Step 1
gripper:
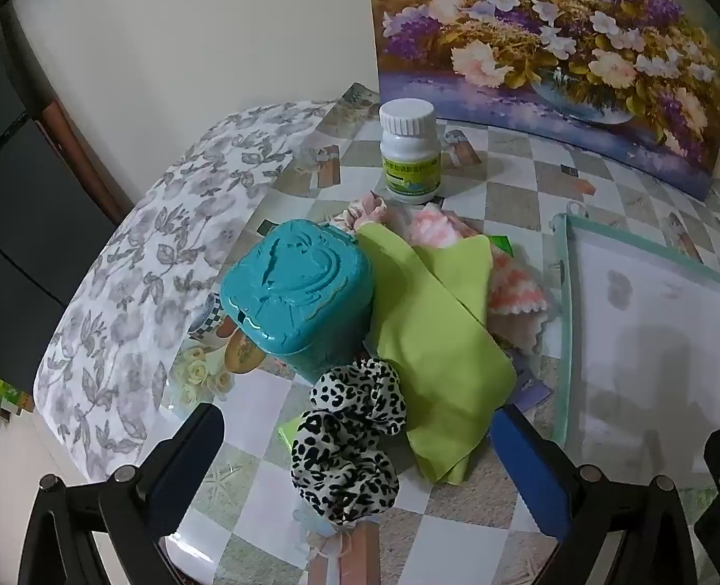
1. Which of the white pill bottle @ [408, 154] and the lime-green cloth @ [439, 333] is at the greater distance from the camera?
the white pill bottle
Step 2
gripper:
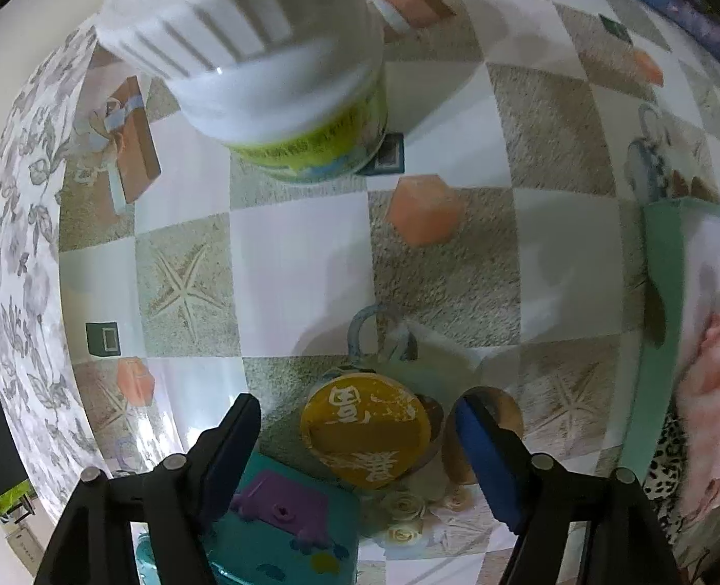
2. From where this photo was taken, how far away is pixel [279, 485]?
11.3 centimetres
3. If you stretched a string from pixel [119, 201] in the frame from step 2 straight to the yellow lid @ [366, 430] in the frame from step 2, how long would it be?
17.3 centimetres
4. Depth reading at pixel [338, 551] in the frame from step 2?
8.7 centimetres
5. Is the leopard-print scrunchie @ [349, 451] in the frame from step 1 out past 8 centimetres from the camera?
yep
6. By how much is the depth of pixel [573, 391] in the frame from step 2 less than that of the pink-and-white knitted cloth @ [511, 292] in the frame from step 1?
8.3 centimetres
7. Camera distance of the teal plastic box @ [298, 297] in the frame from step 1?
16.5 centimetres
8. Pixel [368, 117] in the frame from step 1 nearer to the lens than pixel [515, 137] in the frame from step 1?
nope
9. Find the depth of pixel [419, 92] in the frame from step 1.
39.4 centimetres
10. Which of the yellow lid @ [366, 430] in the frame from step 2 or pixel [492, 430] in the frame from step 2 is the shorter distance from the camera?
pixel [492, 430] in the frame from step 2
